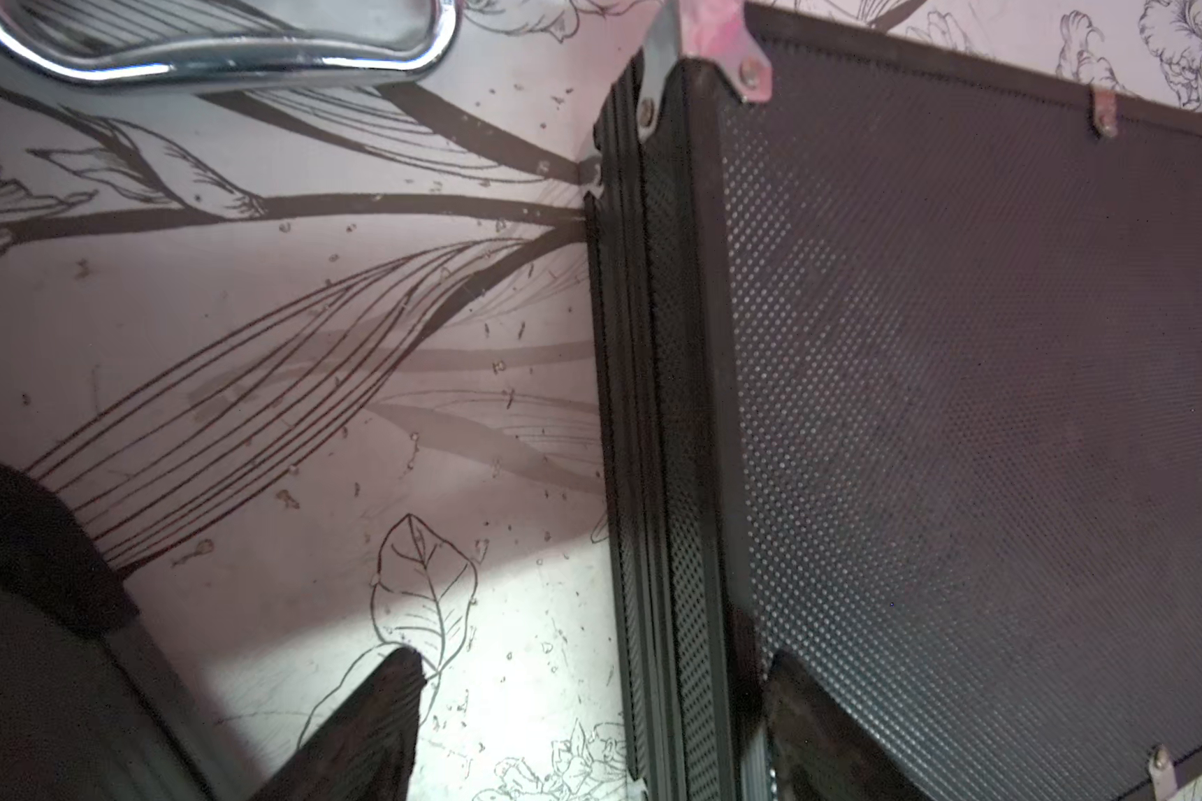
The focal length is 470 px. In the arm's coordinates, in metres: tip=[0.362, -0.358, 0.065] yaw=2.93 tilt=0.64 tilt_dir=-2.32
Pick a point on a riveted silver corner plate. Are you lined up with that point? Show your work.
Riveted silver corner plate: at (695, 36)
Spot straight below the gripper: (536, 601)
Gap right in the image ≈ 0.016 m
Gap up in the image ≈ 0.120 m
Image right, in the arm's axes = (cos(yaw), sin(yaw)) = (cos(2.93), sin(2.93)) = (-0.978, 0.210)
Image up, in the arm's axes = (-sin(yaw), cos(yaw)) = (-0.210, -0.978)
Move = gap right * image right + gap up * image up = 0.016 * (-0.978, 0.210) + 0.120 * (-0.210, -0.978) = (-0.041, -0.114) m
New position = tip + move = (0.362, -0.358) + (-0.041, -0.114) = (0.321, -0.472) m
Length of the move = sqrt((-0.041)^2 + (-0.114)^2) = 0.121 m
Lined up (within 0.02 m)? 0.121 >= 0.02, so no
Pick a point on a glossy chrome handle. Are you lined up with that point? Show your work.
Glossy chrome handle: at (267, 59)
Spot straight below the gripper: (536, 601)
Gap right in the image ≈ -0.072 m
Gap up in the image ≈ 0.137 m
Image right, in the arm's axes = (cos(yaw), sin(yaw)) = (cos(2.93), sin(2.93)) = (-0.978, 0.210)
Image up, in the arm's axes = (-sin(yaw), cos(yaw)) = (-0.210, -0.978)
Move = gap right * image right + gap up * image up = -0.072 * (-0.978, 0.210) + 0.137 * (-0.210, -0.978) = (0.042, -0.149) m
New position = tip + move = (0.362, -0.358) + (0.042, -0.149) = (0.404, -0.507) m
Length of the move = sqrt(0.042^2 + (-0.149)^2) = 0.155 m
Lined up (within 0.02 m)? 0.155 >= 0.02, so no
